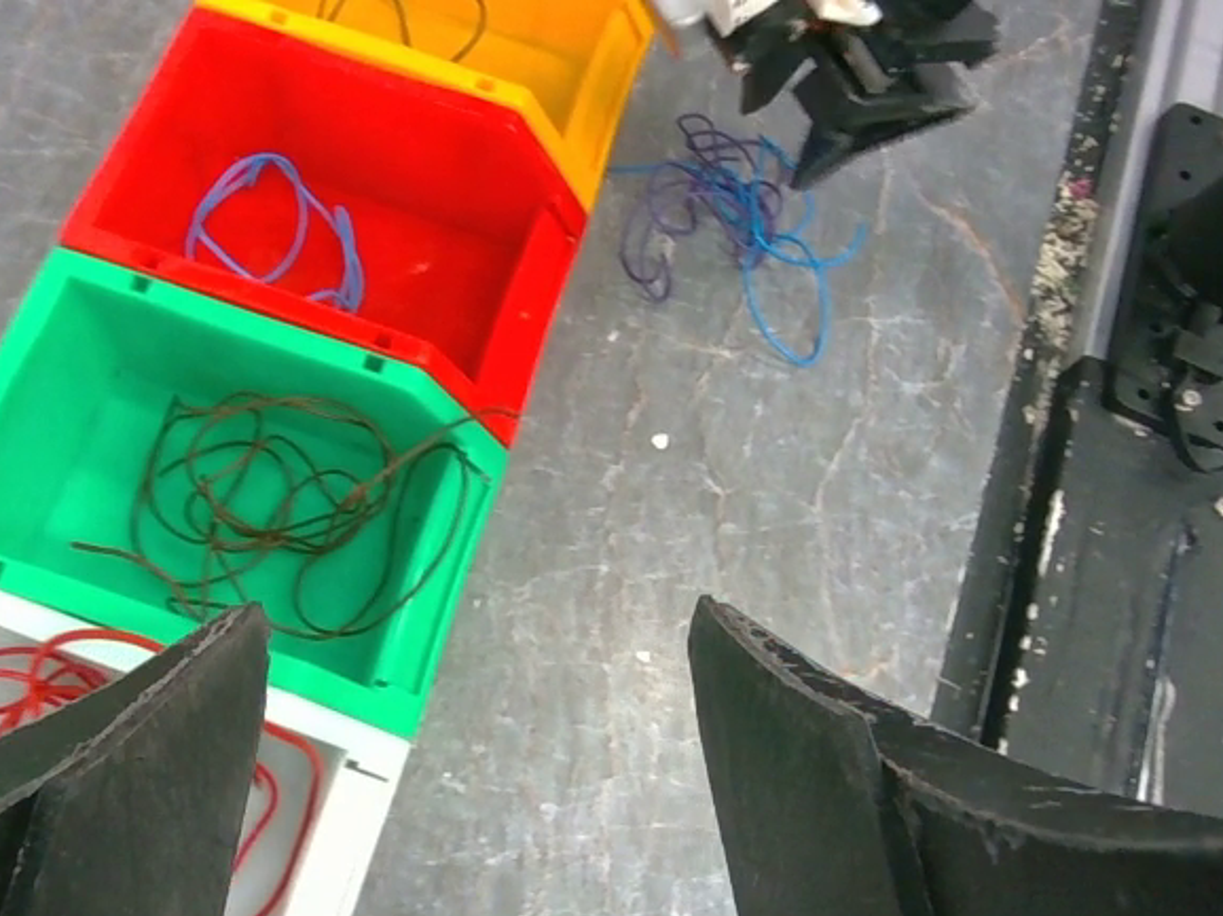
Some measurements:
Input: State whether the green tray at pixel [117, 343] lies to the right or left of the red tray at pixel [411, 153] as seen in the image.
Output: Left
Input: Does the red tray at pixel [411, 153] need to move down or up in the image so that it reaches the green tray at pixel [117, 343]?
Output: Down
